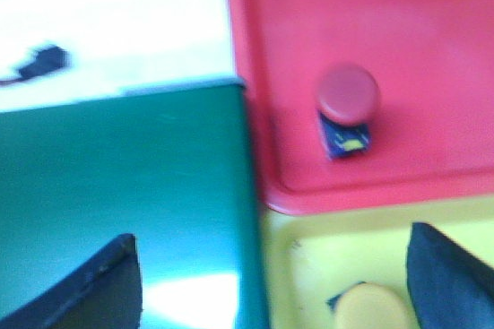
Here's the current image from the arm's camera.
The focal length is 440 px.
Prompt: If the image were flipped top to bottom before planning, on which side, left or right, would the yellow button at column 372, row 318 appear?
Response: Right.

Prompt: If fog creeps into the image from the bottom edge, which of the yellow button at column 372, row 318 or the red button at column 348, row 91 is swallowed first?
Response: The yellow button.

